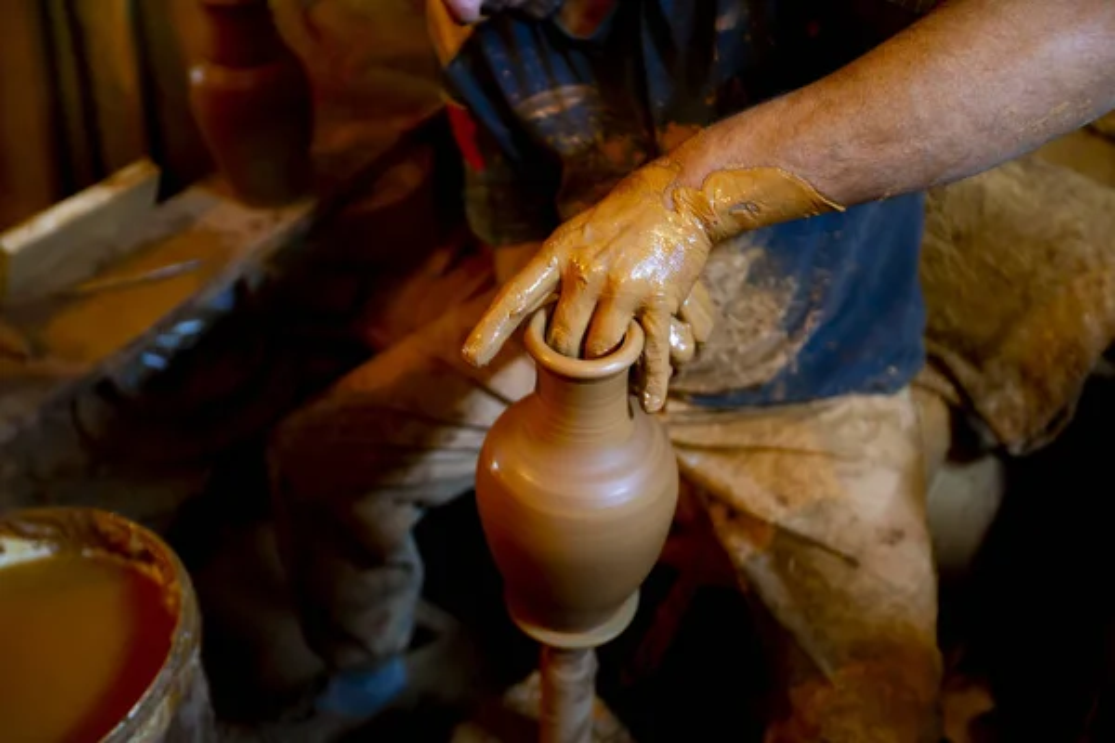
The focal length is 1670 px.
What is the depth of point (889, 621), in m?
1.273
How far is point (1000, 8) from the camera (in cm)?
103.5
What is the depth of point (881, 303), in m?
1.376
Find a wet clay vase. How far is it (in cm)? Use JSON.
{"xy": [577, 496], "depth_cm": 107.1}
